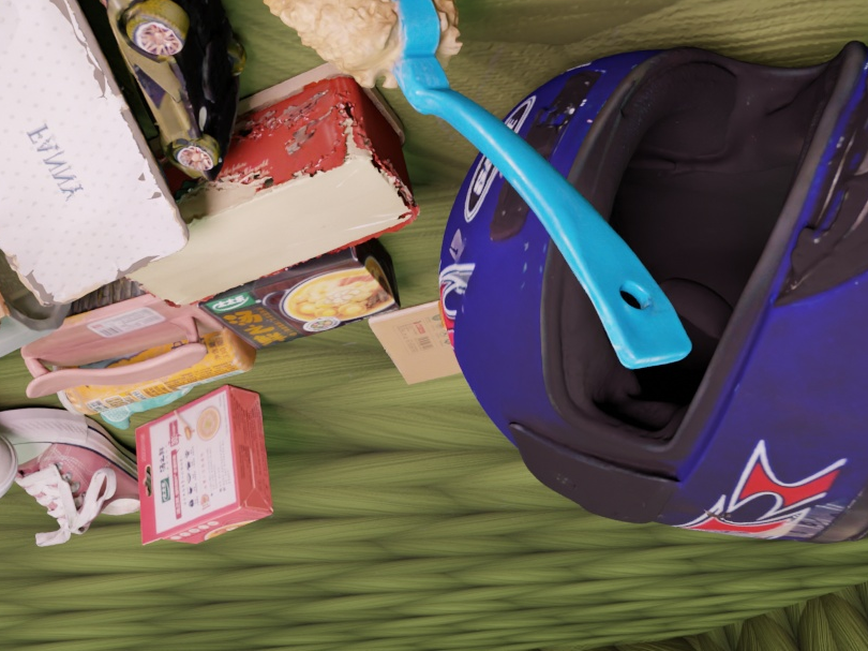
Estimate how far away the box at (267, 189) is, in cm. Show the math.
Opposite edges: (131, 275), (408, 174)
Real size across the line of sight ~ 16.5 cm
Apparent size = sqrt((408 - 131)**2 + (275 - 174)**2) = 295 px
Focal length ~ 980 px
Depth = focal length * real size / apparent size = 980 * 16.5 / 295 = 54.8 cm
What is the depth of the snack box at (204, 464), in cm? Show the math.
Opposite edges: (204, 395), (204, 541)
Real size across the line of sight ~ 13.1 cm
Apparent size = 541 - 395 = 146 px
Depth = focal length * real size / apparent size = 980 * 13.1 / 146 = 87.9 cm
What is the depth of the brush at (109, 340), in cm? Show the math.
Opposite edges: (25, 362), (220, 322)
Real size across the line of sight ~ 13.8 cm
Apparent size = sqrt((220 - 25)**2 + (362 - 322)**2) = 199 px
Depth = focal length * real size / apparent size = 980 * 13.8 / 199 = 68.0 cm
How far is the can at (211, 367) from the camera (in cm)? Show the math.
Opposite edges: (61, 399), (250, 345)
Real size across the line of sight ~ 14.7 cm
Apparent size = sqrt((250 - 61)**2 + (399 - 345)**2) = 197 px
Depth = focal length * real size / apparent size = 980 * 14.7 / 197 = 73.1 cm
